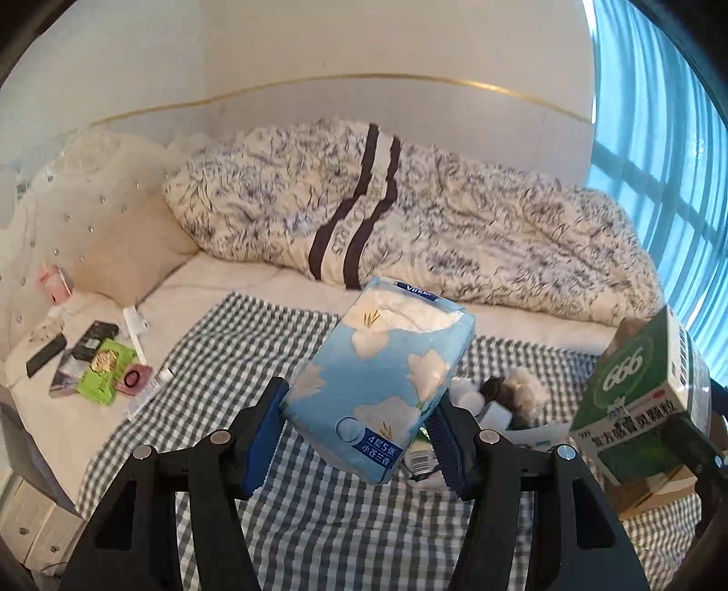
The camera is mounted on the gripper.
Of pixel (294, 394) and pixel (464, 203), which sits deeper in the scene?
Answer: pixel (464, 203)
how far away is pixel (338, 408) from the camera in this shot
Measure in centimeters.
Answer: 9.0
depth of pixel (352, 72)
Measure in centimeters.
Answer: 92.5
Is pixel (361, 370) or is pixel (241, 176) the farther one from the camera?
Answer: pixel (241, 176)
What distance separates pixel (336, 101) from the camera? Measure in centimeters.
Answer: 102.6
